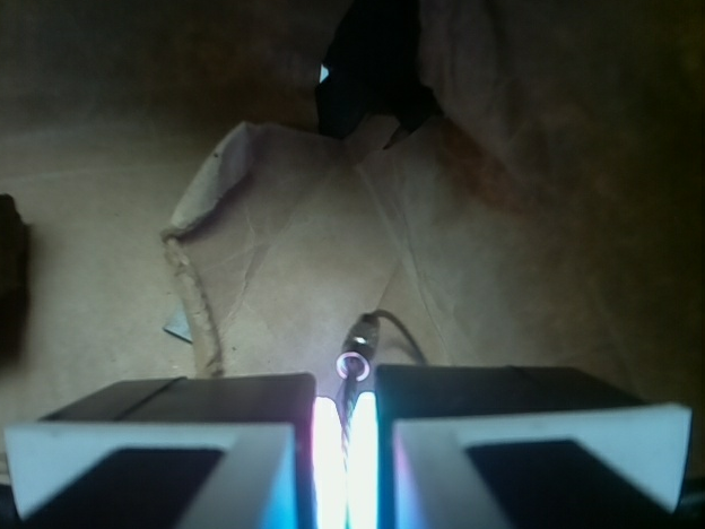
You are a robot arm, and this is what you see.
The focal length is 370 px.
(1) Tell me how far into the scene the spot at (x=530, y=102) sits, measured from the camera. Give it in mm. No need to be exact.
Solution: 66 millimetres.
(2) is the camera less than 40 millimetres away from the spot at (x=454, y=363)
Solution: No.
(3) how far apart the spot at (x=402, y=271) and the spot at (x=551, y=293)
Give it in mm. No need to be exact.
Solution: 33 millimetres.
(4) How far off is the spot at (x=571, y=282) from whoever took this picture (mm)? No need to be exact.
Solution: 78 millimetres.
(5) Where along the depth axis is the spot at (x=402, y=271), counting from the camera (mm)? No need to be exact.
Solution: 92 millimetres.
